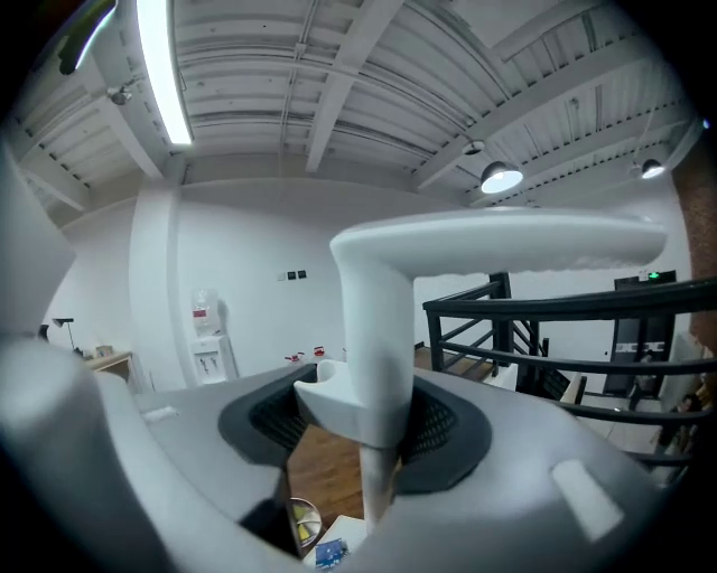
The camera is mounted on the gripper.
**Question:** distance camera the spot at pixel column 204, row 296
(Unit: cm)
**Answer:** Somewhere near 131 cm.

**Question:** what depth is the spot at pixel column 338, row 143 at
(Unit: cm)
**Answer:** 191 cm or so.

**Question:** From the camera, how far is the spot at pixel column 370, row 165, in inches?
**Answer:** Maybe 97 in.

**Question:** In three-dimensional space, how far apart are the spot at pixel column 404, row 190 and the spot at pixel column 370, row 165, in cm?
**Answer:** Around 75 cm.

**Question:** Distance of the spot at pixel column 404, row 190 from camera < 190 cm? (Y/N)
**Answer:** N

